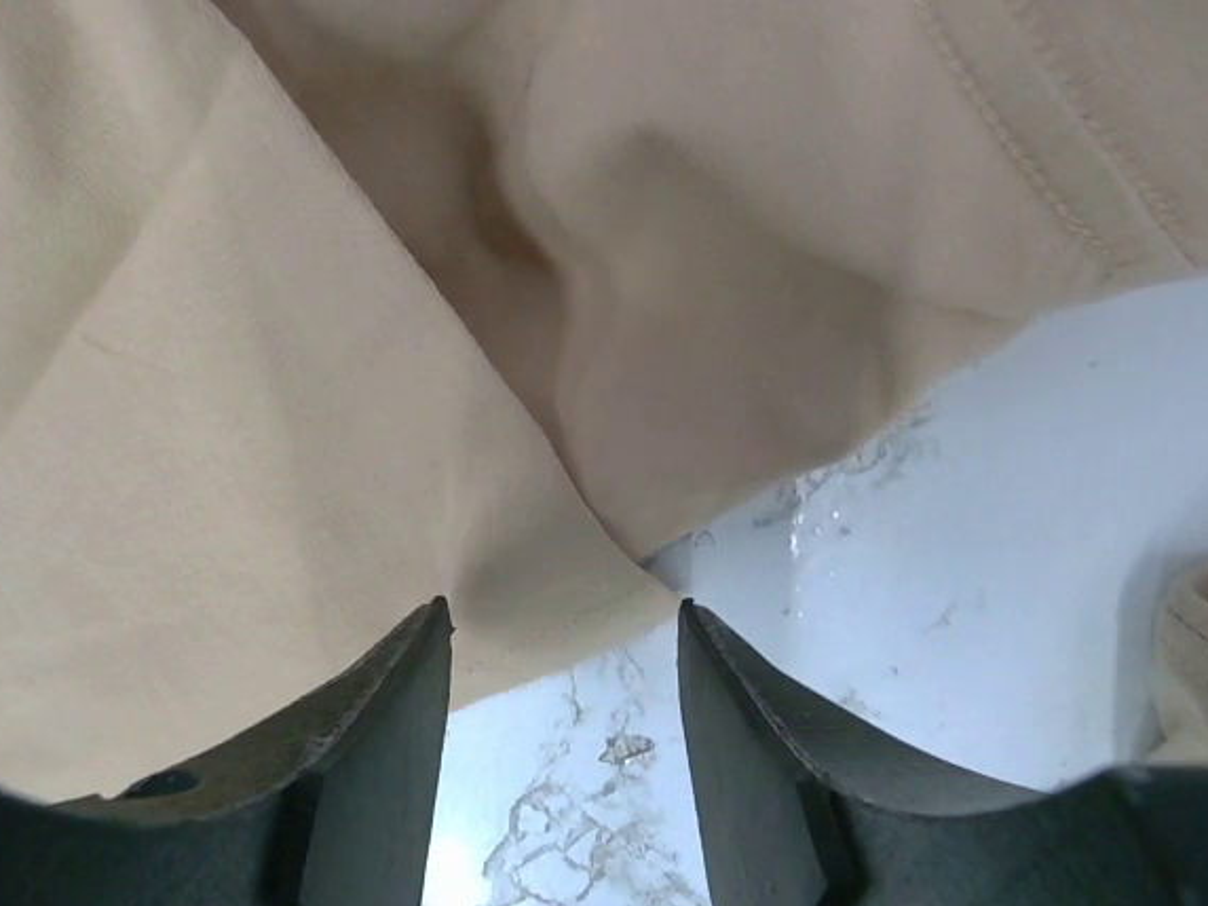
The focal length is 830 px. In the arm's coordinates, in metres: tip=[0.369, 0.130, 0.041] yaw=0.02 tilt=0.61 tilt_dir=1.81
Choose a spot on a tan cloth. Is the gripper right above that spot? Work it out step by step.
Tan cloth: at (535, 571)
Where the gripper would land: (577, 583)
Gap right in the picture ≈ -0.008 m
Gap up in the picture ≈ 0.003 m
Picture right, in the arm's axes = (cos(yaw), sin(yaw)) = (cos(0.02), sin(0.02)) = (1.000, 0.020)
Picture up, in the arm's axes = (-sin(yaw), cos(yaw)) = (-0.020, 1.000)
Move = gap right × picture right + gap up × picture up = -0.008 × (1.000, 0.020) + 0.003 × (-0.020, 1.000) = (-0.008, 0.003) m
New position = tip + move = (0.369, 0.130) + (-0.008, 0.003) = (0.361, 0.133) m
Distance to move = √((-0.008)² + 0.003²) = 0.009 m
Lined up (within 0.02 m)? 0.009 < 0.02, so yes
